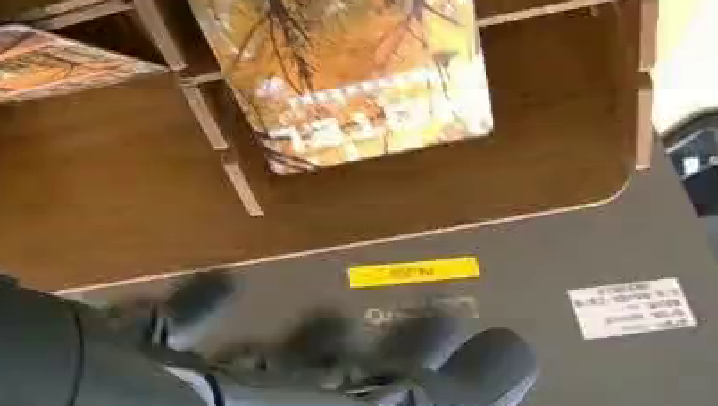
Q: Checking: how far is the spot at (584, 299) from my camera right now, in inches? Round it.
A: 17
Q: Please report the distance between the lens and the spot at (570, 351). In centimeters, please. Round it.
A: 42
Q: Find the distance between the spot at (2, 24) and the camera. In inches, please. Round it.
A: 6
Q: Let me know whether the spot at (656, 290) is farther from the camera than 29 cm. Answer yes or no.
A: Yes.
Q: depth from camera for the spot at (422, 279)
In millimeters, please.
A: 435
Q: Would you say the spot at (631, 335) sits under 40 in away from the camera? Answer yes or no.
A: Yes.
